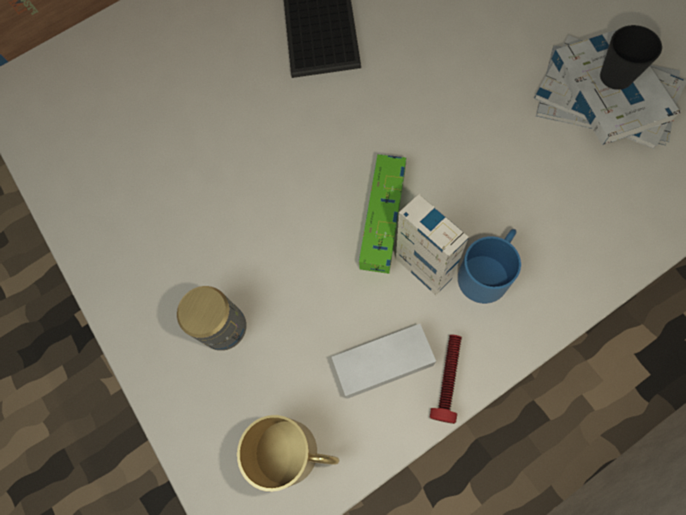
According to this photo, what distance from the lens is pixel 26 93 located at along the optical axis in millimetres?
1030

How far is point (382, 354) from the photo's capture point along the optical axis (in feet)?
2.53

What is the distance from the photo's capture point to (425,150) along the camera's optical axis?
92.7cm

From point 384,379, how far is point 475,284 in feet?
0.61

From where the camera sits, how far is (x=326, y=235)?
0.89 meters

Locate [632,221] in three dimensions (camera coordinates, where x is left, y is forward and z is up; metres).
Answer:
(-0.461, 0.858, 0.057)

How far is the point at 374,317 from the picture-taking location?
0.83 meters

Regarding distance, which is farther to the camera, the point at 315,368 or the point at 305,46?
the point at 305,46

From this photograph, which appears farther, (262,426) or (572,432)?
(572,432)

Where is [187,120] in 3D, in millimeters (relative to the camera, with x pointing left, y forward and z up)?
(284, 983, 250)

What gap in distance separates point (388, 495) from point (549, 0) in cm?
119.1

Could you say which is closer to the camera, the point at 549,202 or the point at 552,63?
the point at 549,202

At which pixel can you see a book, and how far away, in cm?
[606,102], 88.1 cm

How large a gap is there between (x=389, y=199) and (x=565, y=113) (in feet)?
1.14

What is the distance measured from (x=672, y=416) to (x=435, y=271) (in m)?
1.03

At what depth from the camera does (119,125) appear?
38.96 inches

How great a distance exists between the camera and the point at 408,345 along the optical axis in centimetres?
77.2

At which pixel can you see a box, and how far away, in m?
(429, 244), 0.693 m

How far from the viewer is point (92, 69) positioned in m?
1.04
